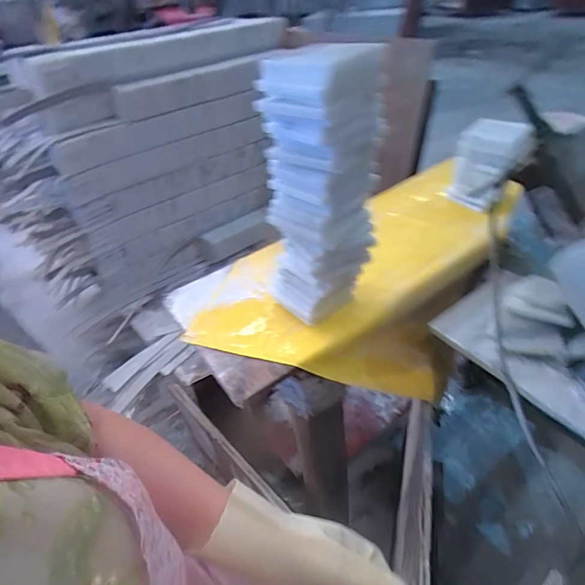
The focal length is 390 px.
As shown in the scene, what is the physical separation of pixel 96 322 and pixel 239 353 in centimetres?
136.3

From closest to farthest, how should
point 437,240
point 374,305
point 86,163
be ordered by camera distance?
point 374,305 < point 437,240 < point 86,163

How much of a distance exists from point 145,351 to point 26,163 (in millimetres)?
836

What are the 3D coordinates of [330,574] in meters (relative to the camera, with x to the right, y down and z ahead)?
(0.029, 0.213, 0.293)

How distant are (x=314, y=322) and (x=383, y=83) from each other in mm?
362

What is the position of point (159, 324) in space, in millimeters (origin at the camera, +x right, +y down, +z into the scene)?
(-518, 125, 1503)

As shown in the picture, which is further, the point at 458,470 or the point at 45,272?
the point at 45,272

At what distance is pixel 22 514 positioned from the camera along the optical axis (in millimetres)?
158

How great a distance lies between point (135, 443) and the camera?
1.125 feet

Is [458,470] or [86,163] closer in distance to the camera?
[458,470]

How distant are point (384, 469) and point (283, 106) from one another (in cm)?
114.2

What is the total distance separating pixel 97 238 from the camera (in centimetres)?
152.5

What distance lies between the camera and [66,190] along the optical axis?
1436 millimetres

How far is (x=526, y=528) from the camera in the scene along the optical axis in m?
1.041

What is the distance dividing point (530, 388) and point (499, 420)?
831 millimetres

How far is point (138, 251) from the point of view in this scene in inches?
63.82

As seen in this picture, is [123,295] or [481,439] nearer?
[481,439]

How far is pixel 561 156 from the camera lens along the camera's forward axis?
1.685 feet

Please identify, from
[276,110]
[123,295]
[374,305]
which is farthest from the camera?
[123,295]

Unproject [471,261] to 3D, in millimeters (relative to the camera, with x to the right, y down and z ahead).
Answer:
(364, -63, 787)

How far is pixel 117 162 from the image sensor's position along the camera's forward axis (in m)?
1.495

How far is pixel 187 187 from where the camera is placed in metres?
1.641

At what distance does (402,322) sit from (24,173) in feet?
4.809
